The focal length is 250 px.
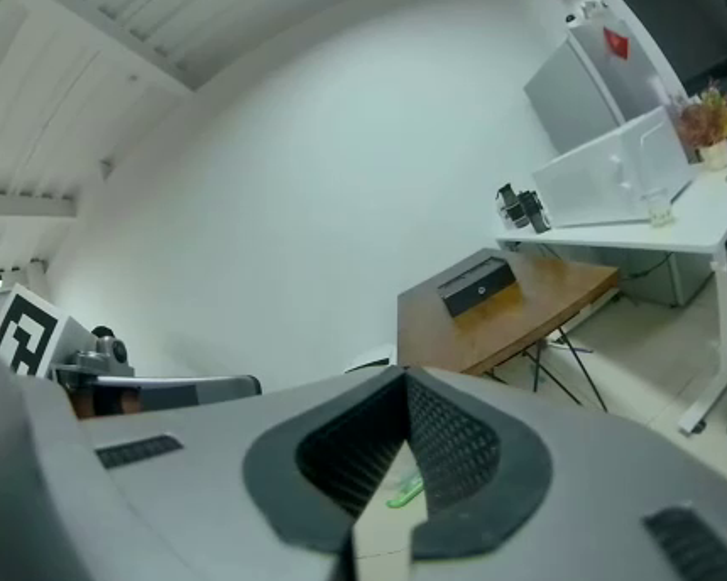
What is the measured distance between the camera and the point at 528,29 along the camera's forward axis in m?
0.964

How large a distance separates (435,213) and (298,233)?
0.822 m

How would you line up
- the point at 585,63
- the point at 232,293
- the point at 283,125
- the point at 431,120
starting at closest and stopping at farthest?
the point at 585,63
the point at 431,120
the point at 283,125
the point at 232,293

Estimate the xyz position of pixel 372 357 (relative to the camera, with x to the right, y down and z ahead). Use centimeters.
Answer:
(4.7, 37.4, 143.8)

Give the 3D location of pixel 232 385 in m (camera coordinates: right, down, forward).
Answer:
(-0.088, 0.066, 0.167)

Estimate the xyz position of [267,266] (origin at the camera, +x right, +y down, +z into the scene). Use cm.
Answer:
(-59.9, -14.1, 158.1)

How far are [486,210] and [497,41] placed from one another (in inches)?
47.45

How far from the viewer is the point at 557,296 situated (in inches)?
20.02

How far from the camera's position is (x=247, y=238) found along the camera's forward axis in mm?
1565

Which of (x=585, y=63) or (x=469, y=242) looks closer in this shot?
(x=585, y=63)

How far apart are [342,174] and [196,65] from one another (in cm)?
143.3

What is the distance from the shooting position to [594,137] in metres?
0.783

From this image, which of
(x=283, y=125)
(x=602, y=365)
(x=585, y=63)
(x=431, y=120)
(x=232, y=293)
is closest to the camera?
(x=585, y=63)

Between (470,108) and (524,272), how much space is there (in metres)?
1.129

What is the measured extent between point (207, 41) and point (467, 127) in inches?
73.76

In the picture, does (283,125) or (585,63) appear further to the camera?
(283,125)

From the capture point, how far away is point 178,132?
4.894 feet

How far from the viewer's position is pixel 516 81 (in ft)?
3.588

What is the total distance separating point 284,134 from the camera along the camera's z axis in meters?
1.390

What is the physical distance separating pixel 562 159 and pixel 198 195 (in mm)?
2031

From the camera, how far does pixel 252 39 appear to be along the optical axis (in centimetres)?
123.6

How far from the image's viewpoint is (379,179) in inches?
53.98
